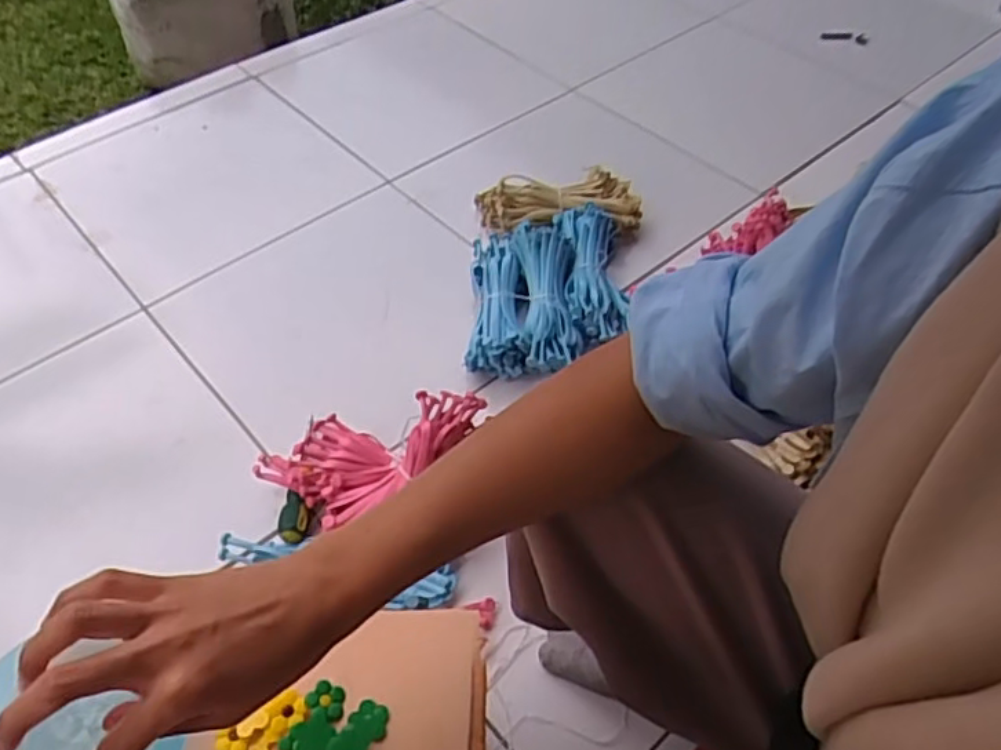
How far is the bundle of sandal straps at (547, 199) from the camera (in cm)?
107.7
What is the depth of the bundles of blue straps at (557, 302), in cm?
96.8
